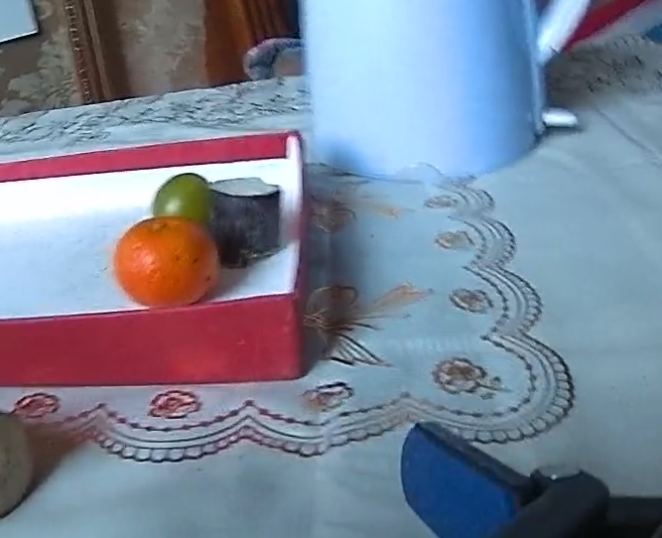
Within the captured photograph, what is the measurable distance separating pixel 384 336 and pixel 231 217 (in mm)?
97

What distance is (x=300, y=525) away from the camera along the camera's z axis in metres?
0.19

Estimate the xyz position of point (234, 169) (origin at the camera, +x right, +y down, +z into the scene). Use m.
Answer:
(-0.053, -0.056, 0.410)

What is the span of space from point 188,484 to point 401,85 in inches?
10.99

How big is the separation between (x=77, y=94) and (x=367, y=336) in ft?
3.36

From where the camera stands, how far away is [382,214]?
1.249 ft

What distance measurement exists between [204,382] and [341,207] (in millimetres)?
162

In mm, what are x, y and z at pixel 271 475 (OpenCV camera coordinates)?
(-16, 61, 212)

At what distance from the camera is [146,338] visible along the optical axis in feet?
0.81

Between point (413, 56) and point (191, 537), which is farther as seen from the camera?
point (413, 56)

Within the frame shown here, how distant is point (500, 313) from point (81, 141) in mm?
410

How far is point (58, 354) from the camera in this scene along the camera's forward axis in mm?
248

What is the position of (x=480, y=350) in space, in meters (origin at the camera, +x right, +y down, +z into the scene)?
(0.055, 0.029, 0.263)

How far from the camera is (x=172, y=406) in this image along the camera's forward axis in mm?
246

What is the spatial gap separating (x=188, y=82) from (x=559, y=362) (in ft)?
3.97

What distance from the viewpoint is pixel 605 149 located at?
445 millimetres

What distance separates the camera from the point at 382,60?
415 millimetres

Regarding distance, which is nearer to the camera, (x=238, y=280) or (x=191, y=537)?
(x=191, y=537)

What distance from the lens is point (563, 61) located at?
2.221 ft

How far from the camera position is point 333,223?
375 mm

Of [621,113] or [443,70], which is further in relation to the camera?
[621,113]

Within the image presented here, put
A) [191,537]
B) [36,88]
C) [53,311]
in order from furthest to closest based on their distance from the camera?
[36,88] → [53,311] → [191,537]

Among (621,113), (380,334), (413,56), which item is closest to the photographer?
(380,334)
